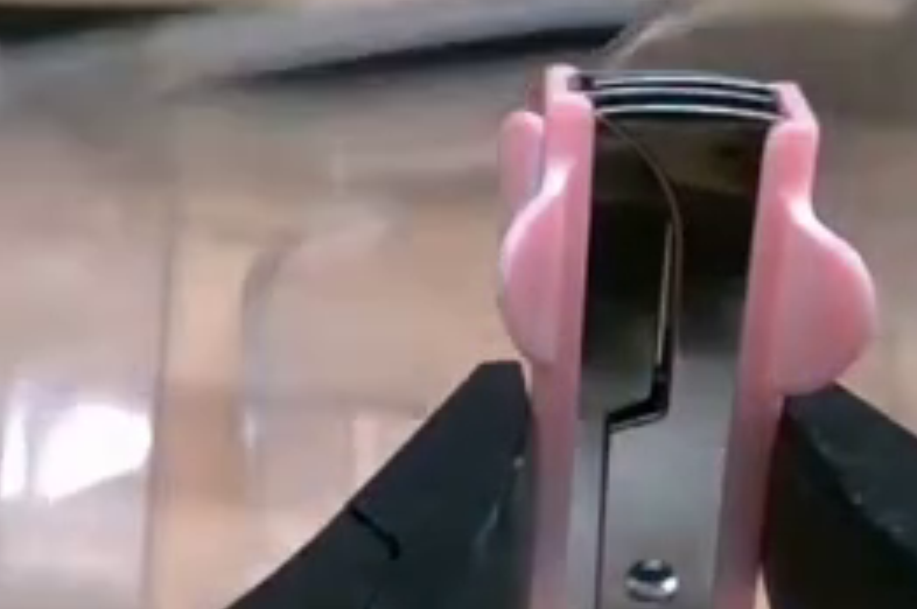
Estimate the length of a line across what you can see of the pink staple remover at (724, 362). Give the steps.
Real size ~ 2.7 cm
Edges: (526, 362), (852, 362)
Size in the image = 852 - 526 = 326 px
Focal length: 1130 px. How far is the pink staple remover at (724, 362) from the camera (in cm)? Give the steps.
Distance = focal length * real size / size in the image = 1130 * 2.7 / 326 = 9.4 cm
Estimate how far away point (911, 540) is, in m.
0.069
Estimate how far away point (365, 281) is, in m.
0.259
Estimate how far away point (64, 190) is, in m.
0.276
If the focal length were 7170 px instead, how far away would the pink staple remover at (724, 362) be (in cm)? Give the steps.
Distance = focal length * real size / size in the image = 7170 * 2.7 / 326 = 59.4 cm
